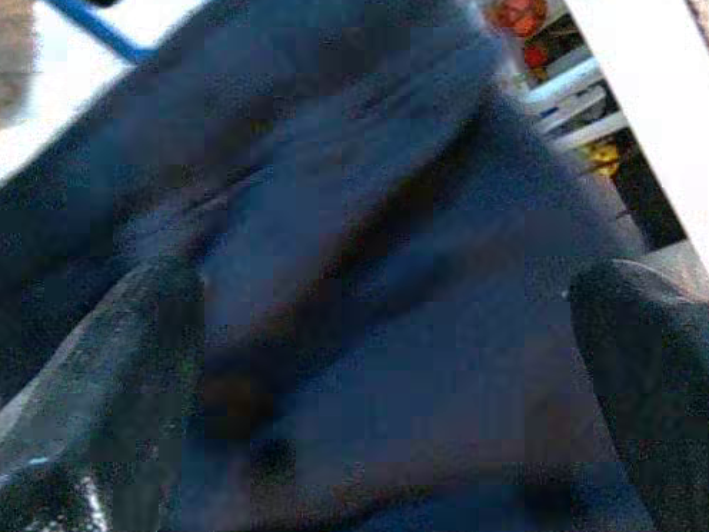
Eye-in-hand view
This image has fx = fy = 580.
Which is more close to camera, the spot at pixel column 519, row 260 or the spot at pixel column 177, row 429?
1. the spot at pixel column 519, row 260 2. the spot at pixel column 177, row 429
2
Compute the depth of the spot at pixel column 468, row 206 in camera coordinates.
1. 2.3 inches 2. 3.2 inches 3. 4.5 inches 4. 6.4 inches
3
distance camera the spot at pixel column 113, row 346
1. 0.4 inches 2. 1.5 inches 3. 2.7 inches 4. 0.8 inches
3
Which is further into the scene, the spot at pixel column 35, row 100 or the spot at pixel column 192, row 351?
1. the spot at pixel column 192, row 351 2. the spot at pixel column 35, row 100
2
